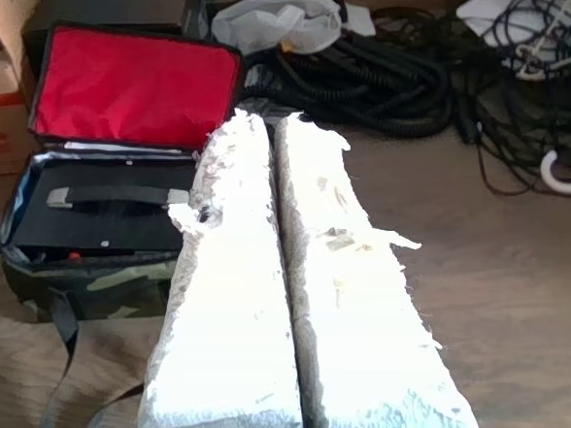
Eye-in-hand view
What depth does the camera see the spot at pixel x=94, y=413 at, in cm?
78.1
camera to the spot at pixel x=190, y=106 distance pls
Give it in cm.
87.1
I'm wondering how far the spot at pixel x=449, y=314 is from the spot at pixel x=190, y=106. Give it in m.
0.450
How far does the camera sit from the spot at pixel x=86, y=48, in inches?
35.9
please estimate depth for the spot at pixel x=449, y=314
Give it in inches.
34.4
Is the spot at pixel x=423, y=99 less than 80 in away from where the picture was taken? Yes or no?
yes
